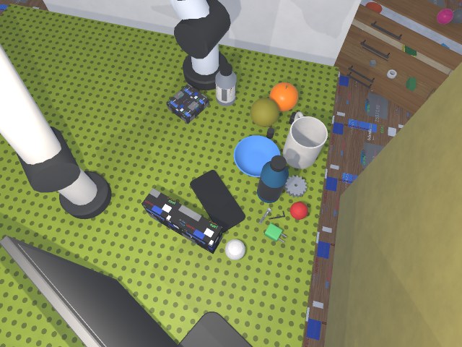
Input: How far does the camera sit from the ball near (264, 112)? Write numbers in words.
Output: Seventy-eight centimetres
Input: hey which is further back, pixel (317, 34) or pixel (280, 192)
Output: Pixel (317, 34)
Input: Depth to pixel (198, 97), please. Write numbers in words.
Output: Eighty-four centimetres
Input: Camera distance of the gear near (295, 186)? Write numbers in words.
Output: Seventy-seven centimetres
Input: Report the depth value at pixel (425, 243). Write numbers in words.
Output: Eighty-one centimetres
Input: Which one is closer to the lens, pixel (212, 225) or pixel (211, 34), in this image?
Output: Pixel (212, 225)
